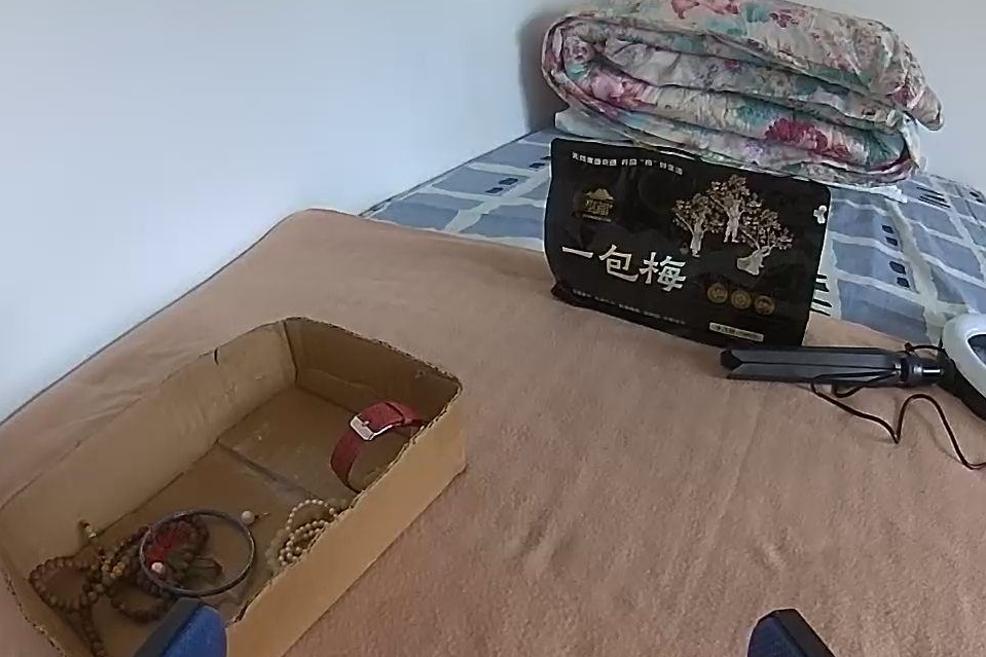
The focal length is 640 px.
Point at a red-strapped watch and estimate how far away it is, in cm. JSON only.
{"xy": [381, 417], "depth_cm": 34.2}
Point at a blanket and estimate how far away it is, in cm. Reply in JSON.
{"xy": [741, 79], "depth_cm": 94.4}
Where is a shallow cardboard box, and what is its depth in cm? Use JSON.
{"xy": [245, 427], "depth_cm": 42.8}
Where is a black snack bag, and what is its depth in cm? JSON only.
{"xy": [672, 242], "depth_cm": 48.9}
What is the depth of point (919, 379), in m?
0.454
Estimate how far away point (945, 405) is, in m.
0.439
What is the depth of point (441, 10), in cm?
83.6
